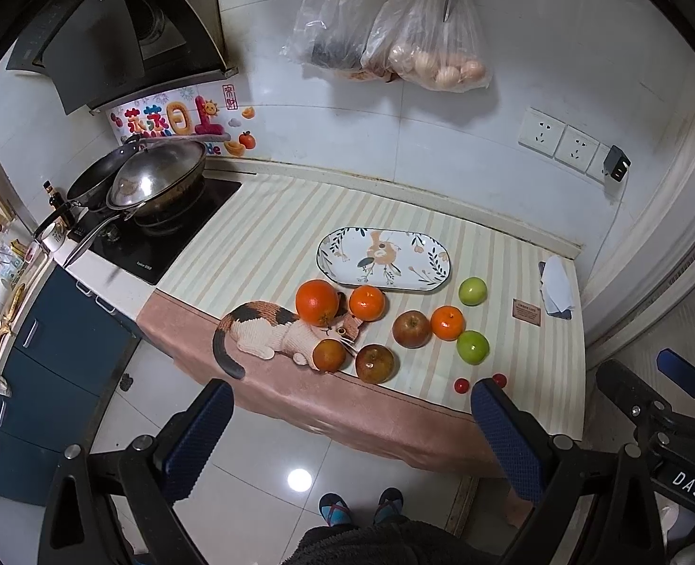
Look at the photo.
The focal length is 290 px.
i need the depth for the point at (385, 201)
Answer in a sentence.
The scene depth at the point at (385, 201) is 733 mm.
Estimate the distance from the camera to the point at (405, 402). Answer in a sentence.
The point at (405, 402) appears at a camera distance of 438 mm.
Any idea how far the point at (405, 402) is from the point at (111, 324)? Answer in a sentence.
The direct distance between the point at (405, 402) and the point at (111, 324) works out to 1421 mm.
